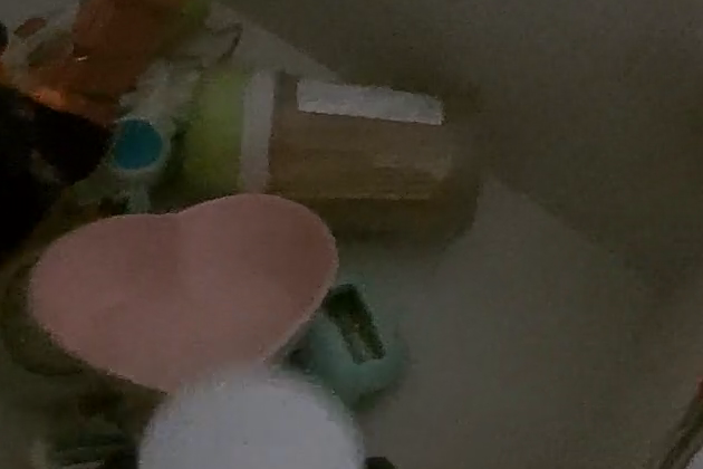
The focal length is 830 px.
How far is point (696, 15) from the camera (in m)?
0.168
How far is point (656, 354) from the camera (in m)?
0.197
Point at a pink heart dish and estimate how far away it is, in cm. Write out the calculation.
Pixel: (159, 300)
Opposite edges: (37, 323), (337, 268)
Size in the image = √((337 - 37)² + (323 - 268)²) = 305 px
Actual size ≈ 7.3 cm
Distance = focal length · actual size / size in the image = 830 · 7.3 / 305 = 19.9 cm
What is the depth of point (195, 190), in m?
0.233
